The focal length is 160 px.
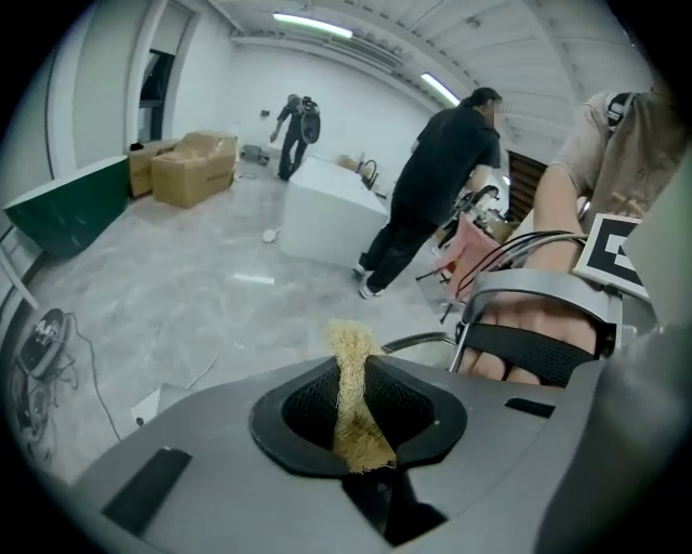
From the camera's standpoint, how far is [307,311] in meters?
1.03

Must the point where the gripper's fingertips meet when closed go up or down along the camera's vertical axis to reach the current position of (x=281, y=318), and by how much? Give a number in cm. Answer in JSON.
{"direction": "down", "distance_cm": 19.9}

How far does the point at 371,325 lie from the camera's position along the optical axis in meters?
1.16

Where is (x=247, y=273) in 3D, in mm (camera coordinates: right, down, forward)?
(-722, -22, 1020)

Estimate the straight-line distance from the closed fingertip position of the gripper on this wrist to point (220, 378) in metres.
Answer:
0.87

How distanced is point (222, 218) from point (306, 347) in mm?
1427

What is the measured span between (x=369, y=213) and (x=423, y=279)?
1.22m

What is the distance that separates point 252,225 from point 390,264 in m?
1.30

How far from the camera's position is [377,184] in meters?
3.98

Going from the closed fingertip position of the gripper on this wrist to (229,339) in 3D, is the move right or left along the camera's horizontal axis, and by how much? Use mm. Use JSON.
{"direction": "left", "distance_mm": 640}

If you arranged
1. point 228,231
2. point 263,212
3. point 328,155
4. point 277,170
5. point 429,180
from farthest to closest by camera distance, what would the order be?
1. point 328,155
2. point 277,170
3. point 263,212
4. point 228,231
5. point 429,180

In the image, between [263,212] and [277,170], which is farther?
[277,170]

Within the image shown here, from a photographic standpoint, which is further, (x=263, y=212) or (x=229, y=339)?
(x=263, y=212)

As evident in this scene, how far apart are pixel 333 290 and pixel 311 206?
0.64 meters

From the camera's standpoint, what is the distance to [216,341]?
26.17 inches

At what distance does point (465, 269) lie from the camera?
1295mm

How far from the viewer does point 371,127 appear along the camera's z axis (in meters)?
3.01

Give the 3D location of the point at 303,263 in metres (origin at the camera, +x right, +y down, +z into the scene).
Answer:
(-0.397, -0.106, 1.312)

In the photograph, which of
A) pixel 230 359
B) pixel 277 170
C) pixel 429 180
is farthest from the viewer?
pixel 277 170

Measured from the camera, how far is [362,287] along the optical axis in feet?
4.41

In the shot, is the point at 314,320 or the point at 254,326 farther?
the point at 314,320

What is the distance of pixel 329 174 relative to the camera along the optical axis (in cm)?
146.0

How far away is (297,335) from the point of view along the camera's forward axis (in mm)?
890

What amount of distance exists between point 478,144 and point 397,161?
155.45 inches

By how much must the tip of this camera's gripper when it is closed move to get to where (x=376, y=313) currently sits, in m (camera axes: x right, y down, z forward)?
(0.190, 0.238, 1.159)

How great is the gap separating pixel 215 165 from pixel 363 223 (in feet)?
5.62

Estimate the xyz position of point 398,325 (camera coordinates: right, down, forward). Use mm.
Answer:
(378, 395, 1273)
